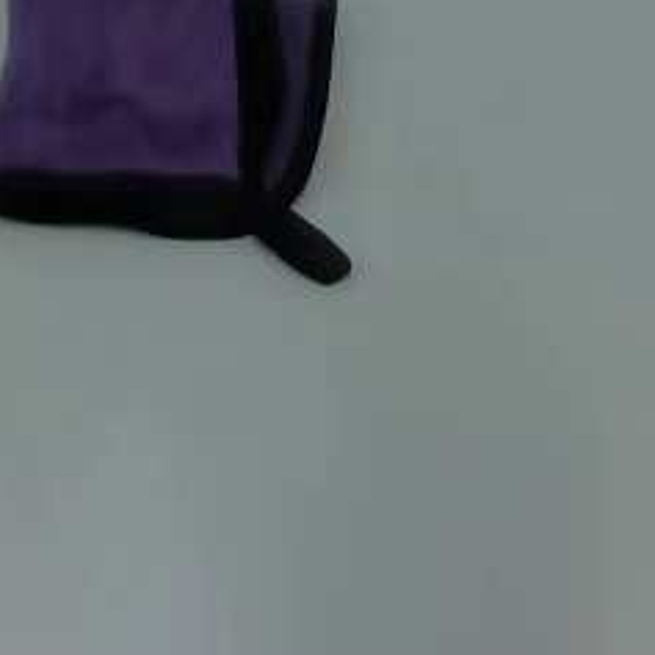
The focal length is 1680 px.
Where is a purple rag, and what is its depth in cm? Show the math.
Pixel: (158, 106)
Opposite edges: (0, 85), (318, 131)
Apparent span = √((318 - 0)² + (131 - 85)²) = 321 px
Physical span ≈ 11.1 cm
Distance from the camera = focal length × physical span / apparent span = 1680 × 11.1 / 321 = 58.1 cm
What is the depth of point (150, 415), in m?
0.53
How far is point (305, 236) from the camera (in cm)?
56.5
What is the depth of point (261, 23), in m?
0.59
